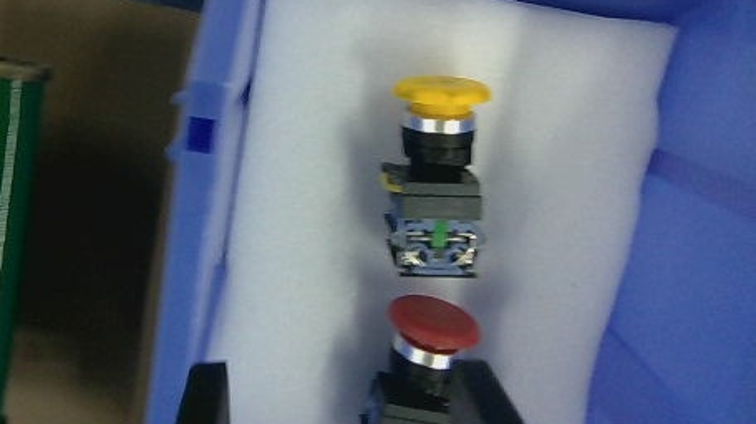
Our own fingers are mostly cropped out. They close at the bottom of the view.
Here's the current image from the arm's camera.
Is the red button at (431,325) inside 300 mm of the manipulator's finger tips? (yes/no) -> Yes.
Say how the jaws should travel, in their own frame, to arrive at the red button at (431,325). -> 50 mm to the right, 42 mm down, 155 mm forward.
